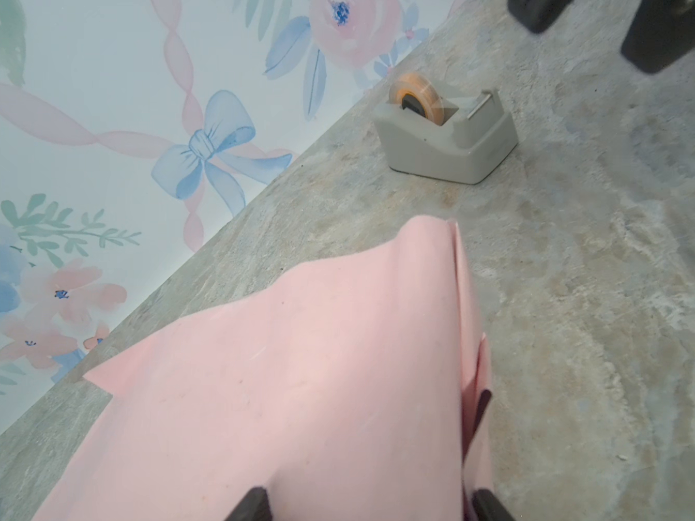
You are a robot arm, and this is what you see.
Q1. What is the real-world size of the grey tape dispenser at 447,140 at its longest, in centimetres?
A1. 12.0 centimetres

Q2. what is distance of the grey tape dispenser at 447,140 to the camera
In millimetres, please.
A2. 255 millimetres

